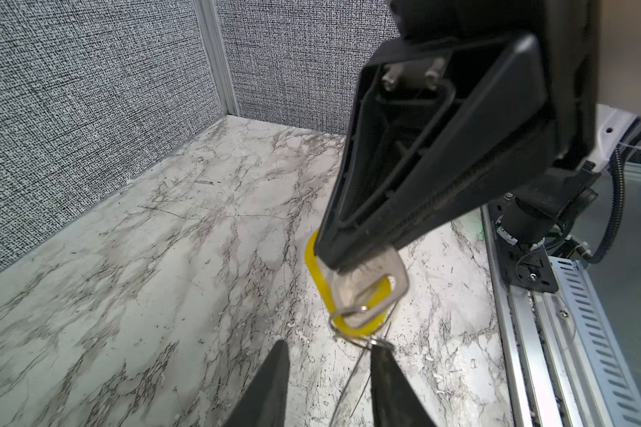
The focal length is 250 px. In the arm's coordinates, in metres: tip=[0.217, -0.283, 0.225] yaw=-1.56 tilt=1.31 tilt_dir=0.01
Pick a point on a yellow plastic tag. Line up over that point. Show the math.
Yellow plastic tag: pixel (383, 290)
Where the gripper would land: (326, 354)
Error right in the picture: about 0.018 m
Error up in the picture: about 0.006 m
Picture right, in the arm's axes = (cos(yaw), sin(yaw)) = (cos(-1.56), sin(-1.56)) = (0.011, -1.000)
Picture up, in the arm's axes = (-sin(yaw), cos(yaw)) = (1.000, 0.011)
Move = error right * picture right + error up * picture up = 0.018 * (0.011, -1.000) + 0.006 * (1.000, 0.011) = (0.006, -0.018) m
Goal = tip + move = (0.217, -0.283) + (0.006, -0.018) = (0.223, -0.301) m
Length of the move = sqrt(0.006^2 + (-0.018)^2) = 0.019 m
Already lined up (within 0.02 m)? 0.019 < 0.02, so yes
